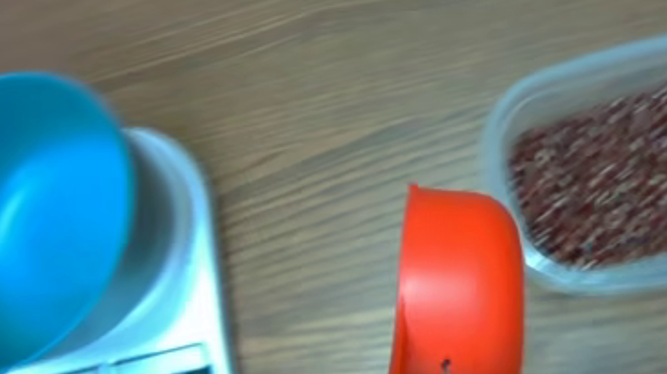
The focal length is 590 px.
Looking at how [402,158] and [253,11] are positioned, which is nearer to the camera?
[402,158]

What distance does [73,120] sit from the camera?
385 millimetres

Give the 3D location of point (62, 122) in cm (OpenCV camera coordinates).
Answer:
(-16.4, -3.9, 39.0)

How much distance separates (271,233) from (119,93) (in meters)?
0.172

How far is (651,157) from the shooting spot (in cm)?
29.2

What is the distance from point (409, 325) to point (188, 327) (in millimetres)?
281

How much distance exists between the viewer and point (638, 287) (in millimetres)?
260

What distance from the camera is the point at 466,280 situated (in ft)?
0.394

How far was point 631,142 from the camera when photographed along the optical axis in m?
0.300

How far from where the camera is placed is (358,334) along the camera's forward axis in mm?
361

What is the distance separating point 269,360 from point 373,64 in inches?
8.21

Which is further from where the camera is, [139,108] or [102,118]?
[139,108]

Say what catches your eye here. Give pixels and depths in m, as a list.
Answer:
- orange scoop (457, 304): 0.119 m

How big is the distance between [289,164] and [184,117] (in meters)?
0.093

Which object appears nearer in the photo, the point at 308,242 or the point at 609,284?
the point at 609,284

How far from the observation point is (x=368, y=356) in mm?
356

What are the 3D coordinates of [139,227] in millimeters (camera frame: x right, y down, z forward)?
(-100, 22, 323)

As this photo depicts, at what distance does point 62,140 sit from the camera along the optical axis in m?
0.402
